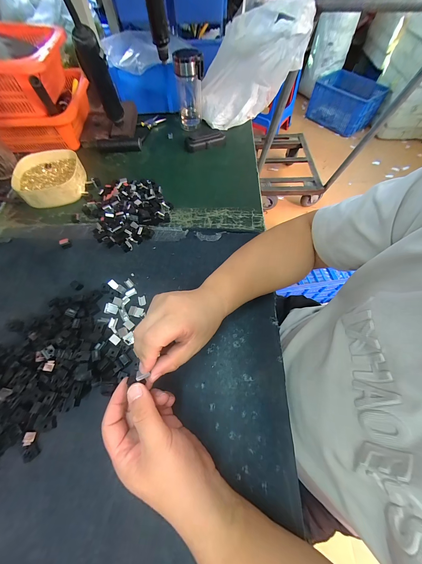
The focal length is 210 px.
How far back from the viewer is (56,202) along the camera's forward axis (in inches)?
18.67

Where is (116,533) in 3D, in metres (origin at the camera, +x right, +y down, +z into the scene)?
(-0.110, 0.286, 0.245)

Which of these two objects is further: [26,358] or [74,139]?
[74,139]

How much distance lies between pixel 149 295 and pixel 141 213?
7.28 inches

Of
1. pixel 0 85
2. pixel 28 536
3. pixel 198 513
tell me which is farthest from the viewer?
pixel 0 85

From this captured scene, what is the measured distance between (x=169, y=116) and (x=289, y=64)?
1.128ft

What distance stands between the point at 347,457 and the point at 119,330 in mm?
333

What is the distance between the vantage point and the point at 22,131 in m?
0.51

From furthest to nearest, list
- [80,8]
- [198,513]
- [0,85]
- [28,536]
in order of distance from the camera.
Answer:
[80,8] > [0,85] > [28,536] > [198,513]

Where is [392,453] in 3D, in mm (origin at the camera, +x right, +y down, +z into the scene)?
(170, 161, 211)

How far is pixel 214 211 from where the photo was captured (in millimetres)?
477

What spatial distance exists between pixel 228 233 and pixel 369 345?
296 millimetres

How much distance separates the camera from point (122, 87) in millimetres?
590

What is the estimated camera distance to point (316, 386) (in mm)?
288

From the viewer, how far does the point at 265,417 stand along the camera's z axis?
0.29m

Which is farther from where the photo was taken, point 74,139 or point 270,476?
point 74,139

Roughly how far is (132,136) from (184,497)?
29.05 inches

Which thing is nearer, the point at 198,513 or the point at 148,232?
the point at 198,513

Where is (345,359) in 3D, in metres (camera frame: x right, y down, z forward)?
(0.169, 0.097, 0.280)

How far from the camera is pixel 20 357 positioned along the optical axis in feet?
1.00

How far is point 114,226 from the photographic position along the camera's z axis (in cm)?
43.2

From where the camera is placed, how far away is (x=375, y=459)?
218 mm

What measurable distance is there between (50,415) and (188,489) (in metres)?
0.23
